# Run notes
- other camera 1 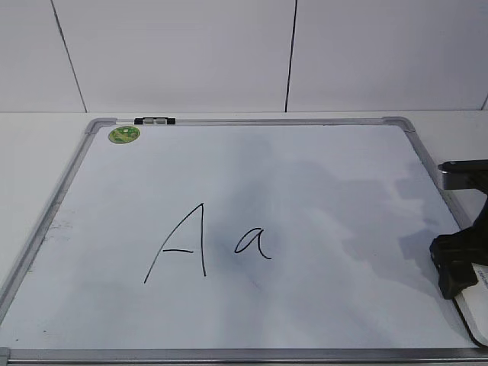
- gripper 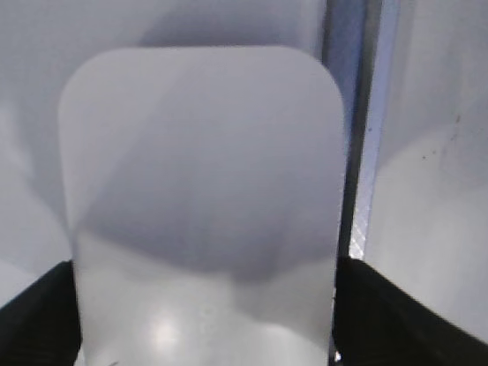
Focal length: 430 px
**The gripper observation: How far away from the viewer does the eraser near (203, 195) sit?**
101 millimeters

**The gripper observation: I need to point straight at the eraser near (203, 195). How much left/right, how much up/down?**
left 1 millimeter, up 32 millimeters

